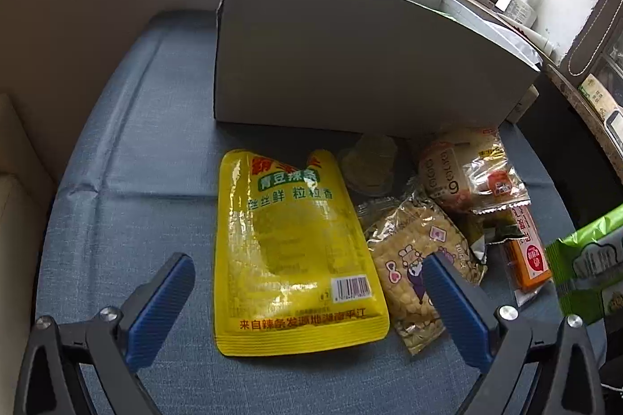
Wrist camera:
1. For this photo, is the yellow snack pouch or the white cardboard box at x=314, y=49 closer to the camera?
The yellow snack pouch
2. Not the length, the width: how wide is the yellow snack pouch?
8.2 cm
